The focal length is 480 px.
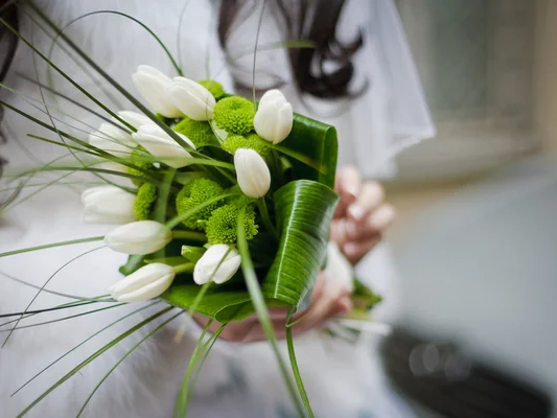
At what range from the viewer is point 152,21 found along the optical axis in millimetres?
491

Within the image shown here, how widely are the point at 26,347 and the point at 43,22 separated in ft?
0.90

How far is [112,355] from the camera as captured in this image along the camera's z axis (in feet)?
1.33

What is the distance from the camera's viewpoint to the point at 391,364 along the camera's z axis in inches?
38.4

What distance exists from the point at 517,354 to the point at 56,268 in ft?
3.40

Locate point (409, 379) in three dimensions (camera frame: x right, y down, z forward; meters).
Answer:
(0.25, 0.33, 0.95)

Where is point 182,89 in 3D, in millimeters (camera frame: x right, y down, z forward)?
(-64, -79, 321)

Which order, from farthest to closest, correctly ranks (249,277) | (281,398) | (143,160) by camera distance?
(281,398) → (143,160) → (249,277)

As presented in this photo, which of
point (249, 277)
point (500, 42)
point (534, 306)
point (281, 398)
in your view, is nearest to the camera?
point (249, 277)

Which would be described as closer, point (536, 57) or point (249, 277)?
point (249, 277)

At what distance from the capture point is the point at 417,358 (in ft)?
3.39

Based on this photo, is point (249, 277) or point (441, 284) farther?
point (441, 284)

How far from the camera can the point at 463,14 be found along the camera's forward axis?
5.72 ft

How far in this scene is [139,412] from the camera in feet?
1.44

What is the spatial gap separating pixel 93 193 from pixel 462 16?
1751 millimetres

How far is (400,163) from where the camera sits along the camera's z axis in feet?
5.83

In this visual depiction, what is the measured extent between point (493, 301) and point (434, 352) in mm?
275

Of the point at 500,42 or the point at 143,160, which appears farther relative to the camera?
the point at 500,42

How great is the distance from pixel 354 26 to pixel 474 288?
2.78ft

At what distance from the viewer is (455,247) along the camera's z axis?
1423 millimetres

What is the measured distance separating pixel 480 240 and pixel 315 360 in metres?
0.95

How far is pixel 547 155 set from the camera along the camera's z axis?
5.86 feet

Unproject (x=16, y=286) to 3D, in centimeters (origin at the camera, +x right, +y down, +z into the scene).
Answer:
(-22, 6, 40)
